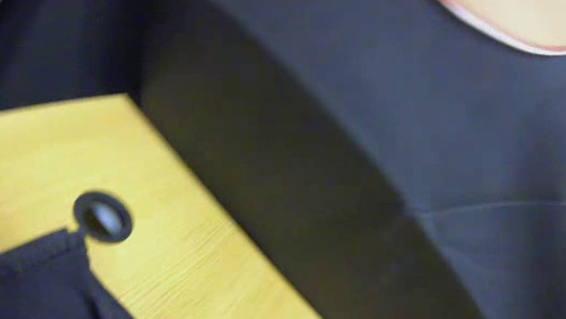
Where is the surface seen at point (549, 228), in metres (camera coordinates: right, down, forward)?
(0.237, 0.055, 0.236)

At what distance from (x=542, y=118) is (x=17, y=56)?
0.673 meters

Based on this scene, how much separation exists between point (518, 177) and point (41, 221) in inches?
14.81

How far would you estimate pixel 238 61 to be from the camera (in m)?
0.296

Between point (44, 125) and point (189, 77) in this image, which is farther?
point (189, 77)

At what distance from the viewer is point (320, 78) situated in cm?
27.1

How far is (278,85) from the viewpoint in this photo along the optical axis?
0.286 meters

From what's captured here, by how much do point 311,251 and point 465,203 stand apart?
0.161 meters

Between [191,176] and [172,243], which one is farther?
[191,176]

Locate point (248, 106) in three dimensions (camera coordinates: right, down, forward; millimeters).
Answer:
(-30, -54, 309)

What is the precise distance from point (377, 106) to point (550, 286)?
0.260 meters

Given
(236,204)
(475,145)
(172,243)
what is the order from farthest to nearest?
(236,204) > (172,243) > (475,145)

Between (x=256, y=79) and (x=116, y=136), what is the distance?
0.543ft

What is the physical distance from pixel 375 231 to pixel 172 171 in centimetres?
22.4

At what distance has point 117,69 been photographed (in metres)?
0.401

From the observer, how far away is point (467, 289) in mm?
273

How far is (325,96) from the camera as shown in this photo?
272 millimetres

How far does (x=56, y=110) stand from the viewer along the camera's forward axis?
294mm

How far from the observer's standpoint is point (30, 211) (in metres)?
0.206

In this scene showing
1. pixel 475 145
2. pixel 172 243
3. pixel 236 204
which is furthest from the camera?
pixel 236 204

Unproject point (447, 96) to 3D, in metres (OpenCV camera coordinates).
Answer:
(0.128, -0.061, 0.248)

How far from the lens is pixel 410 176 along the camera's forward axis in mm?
266

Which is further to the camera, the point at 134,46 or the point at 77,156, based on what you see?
the point at 134,46
